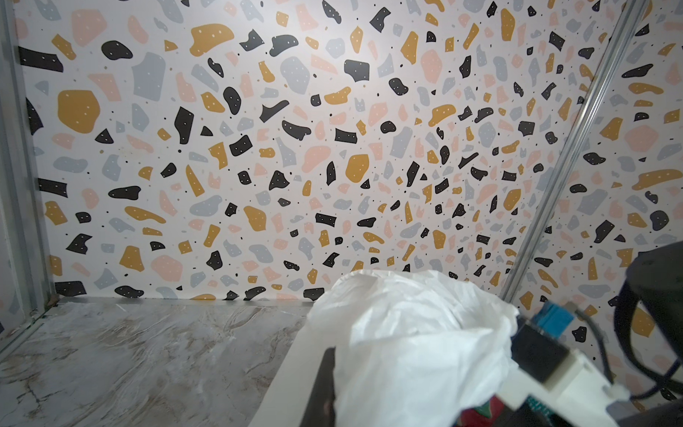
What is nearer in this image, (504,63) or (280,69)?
(280,69)

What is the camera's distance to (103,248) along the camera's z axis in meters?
0.48

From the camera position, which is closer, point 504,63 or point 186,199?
point 186,199

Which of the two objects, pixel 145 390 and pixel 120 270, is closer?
pixel 145 390

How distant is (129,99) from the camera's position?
0.43m

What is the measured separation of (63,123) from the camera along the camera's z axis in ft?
1.36

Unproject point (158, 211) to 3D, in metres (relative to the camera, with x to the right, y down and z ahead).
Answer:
(-0.362, -0.003, 0.494)

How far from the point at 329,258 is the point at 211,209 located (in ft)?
0.95

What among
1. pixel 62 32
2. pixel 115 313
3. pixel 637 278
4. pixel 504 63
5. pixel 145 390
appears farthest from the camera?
pixel 504 63

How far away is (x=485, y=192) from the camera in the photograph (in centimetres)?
71.1

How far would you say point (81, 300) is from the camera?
48.8cm

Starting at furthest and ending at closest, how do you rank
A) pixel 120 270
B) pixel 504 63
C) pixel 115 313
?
pixel 504 63
pixel 120 270
pixel 115 313

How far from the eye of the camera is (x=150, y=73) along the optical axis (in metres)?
0.43

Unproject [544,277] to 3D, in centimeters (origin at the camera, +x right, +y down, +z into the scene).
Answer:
(63.0, 18.7, 76.3)

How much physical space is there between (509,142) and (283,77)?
0.60 m

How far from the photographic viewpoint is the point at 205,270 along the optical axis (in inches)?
21.88

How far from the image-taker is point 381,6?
505 mm

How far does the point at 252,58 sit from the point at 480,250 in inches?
30.15

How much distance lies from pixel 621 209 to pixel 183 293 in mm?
1083

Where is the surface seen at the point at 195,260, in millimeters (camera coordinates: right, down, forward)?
(-318, 97, 543)

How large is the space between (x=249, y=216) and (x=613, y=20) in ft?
3.30

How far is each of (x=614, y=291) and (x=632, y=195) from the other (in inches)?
8.96

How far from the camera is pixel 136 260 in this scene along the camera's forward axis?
509mm
